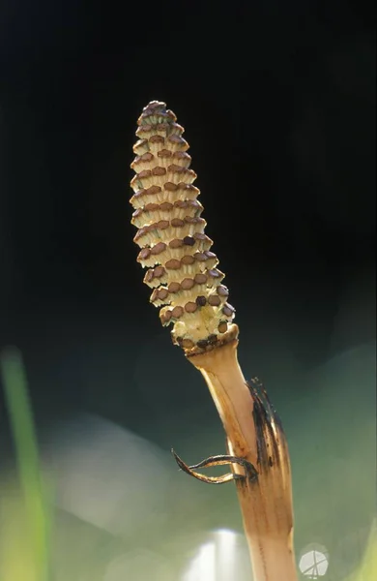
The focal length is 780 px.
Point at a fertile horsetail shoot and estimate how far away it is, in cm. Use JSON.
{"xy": [212, 337], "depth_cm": 9.4}
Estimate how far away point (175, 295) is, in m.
0.091
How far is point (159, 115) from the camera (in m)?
0.097
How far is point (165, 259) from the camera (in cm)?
9.1
